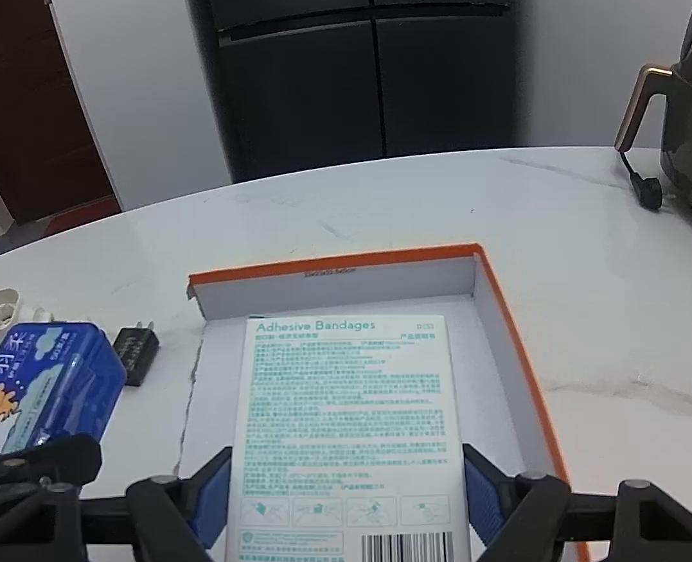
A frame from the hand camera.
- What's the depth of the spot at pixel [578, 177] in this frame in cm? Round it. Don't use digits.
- Fifty-three centimetres
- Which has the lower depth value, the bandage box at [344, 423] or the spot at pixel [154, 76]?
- The bandage box at [344, 423]
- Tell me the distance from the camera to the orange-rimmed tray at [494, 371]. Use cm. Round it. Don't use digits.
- Thirty-two centimetres
